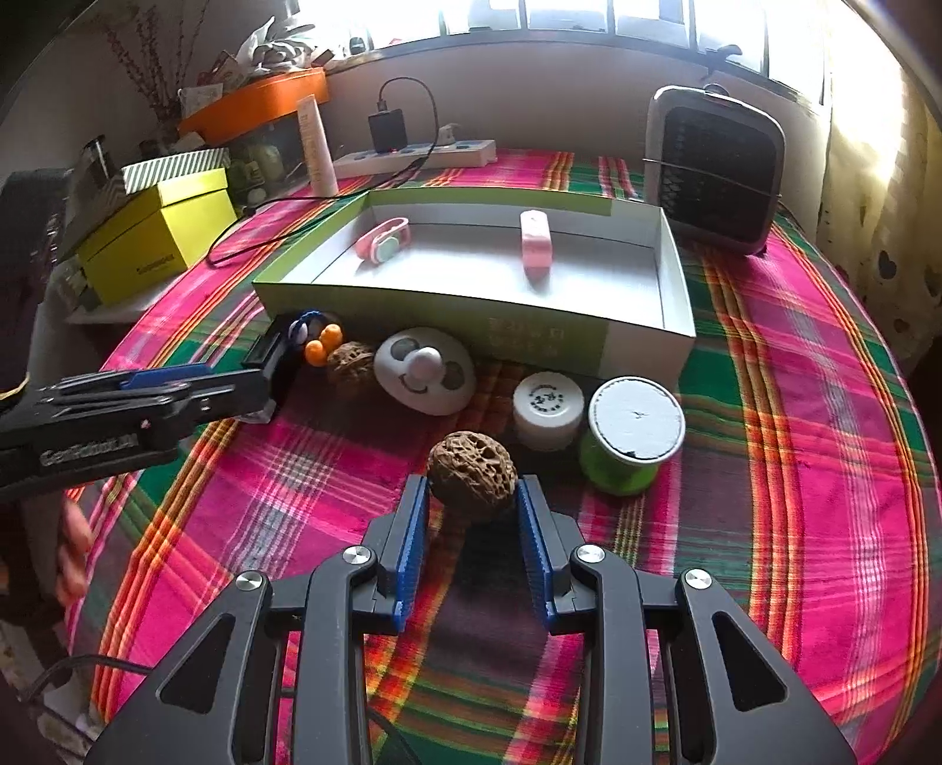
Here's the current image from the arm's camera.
Which way would a fan aimed from the pink rounded clip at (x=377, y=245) at the white lid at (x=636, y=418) push the air, right or left as seen by the camera?
Right.
Would an on-camera flash light the brown wrinkled walnut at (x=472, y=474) more strongly than the pink rounded clip?
Yes.
Pushing the pink rounded clip in a straight line until it touches the white lid: which way does the pink rounded clip travel in the camera's view, left or right?
Right.
Suppose a depth sensor read the white lid as exactly as far away as the pink rounded clip, and the reading for the pink rounded clip was accurate. Was the reading for the white lid too low or too high?
Too high.
